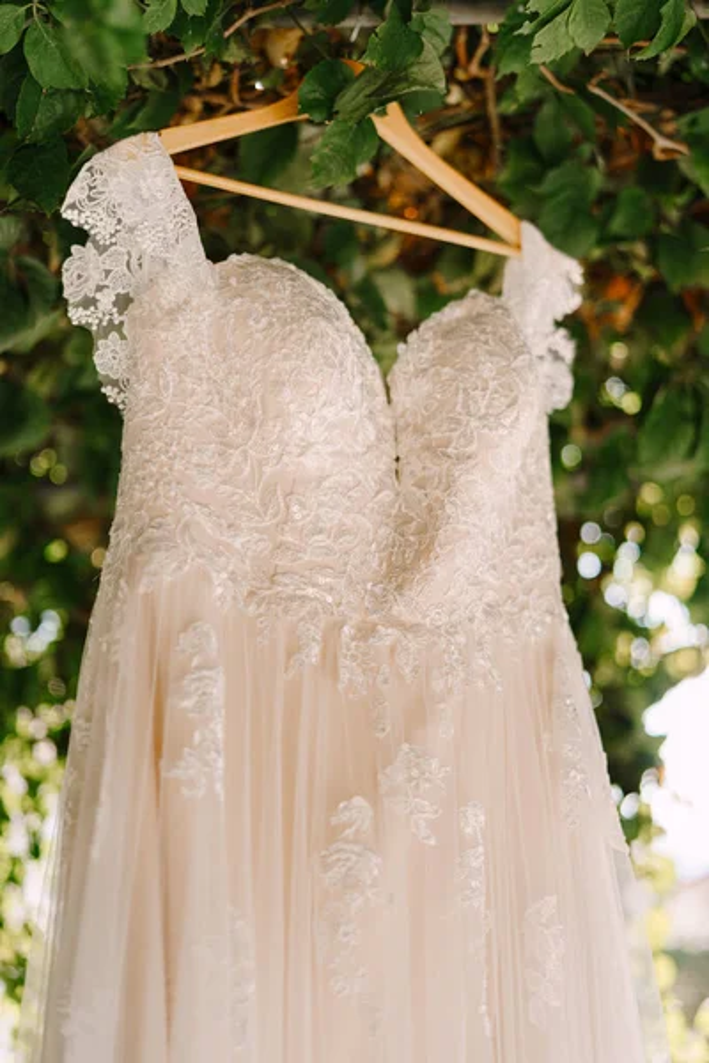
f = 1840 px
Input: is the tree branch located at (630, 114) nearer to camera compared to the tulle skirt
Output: No.
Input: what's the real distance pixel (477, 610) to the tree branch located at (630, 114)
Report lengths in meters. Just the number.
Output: 0.60
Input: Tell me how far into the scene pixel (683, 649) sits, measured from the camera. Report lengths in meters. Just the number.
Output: 2.38
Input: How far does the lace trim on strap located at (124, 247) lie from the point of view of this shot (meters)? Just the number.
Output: 1.71
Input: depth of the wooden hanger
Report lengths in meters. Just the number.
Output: 1.88
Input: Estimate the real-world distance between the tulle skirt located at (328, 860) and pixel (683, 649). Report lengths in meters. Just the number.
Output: 0.87
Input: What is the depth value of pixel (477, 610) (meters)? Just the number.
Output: 1.82
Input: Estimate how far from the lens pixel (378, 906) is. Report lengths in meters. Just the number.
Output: 1.66
